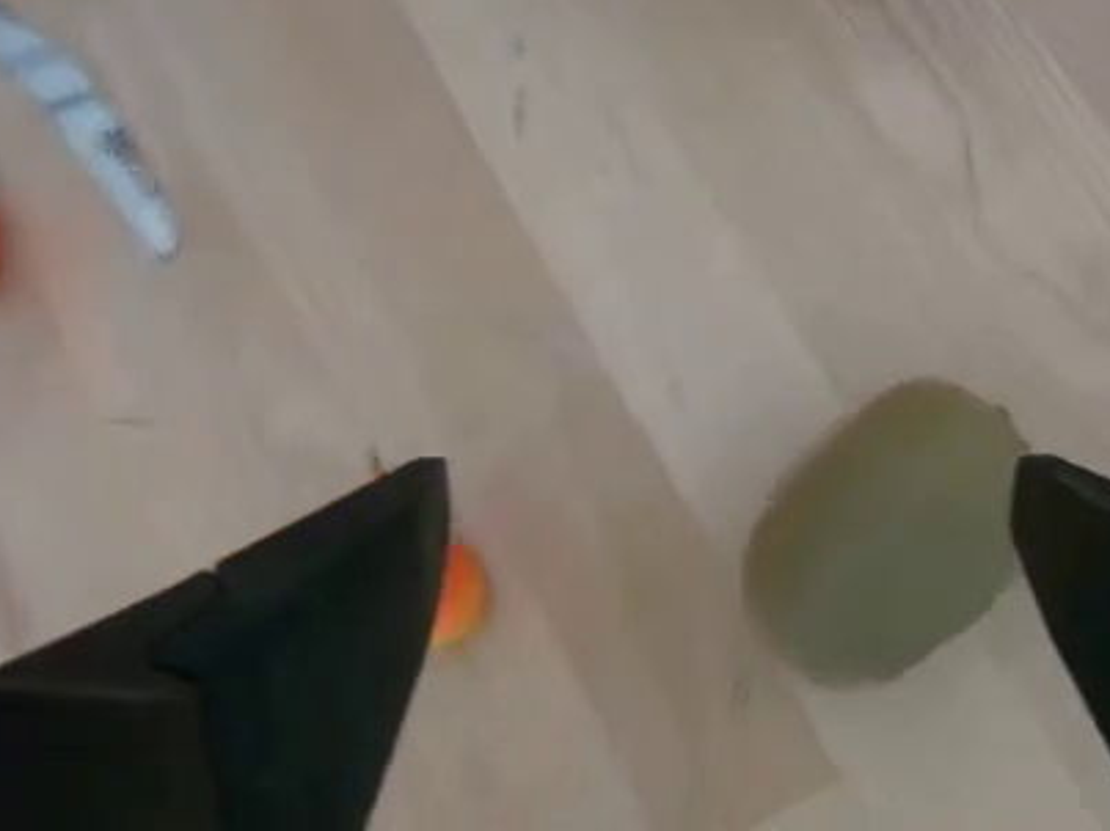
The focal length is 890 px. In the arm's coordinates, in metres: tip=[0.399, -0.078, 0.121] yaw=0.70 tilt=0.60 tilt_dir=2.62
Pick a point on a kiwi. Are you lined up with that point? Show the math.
Kiwi: pixel (885, 532)
Going straight down, the gripper lands at: (782, 502)
Gap right in the image ≈ 0.021 m
Gap up in the image ≈ -0.006 m
Image right, in the arm's axes = (cos(yaw), sin(yaw)) = (cos(0.70), sin(0.70)) = (0.765, 0.644)
Image up, in the arm's axes = (-sin(yaw), cos(yaw)) = (-0.644, 0.765)
Move = gap right · image right + gap up · image up = 0.021 · (0.765, 0.644) + (-0.006) · (-0.644, 0.765) = (0.020, 0.009) m
New position = tip + move = (0.399, -0.078) + (0.020, 0.009) = (0.419, -0.069) m
Distance to move = √(0.020² + 0.009²) = 0.022 m
Lined up (within 0.02 m)? 0.022 ≥ 0.02, so no
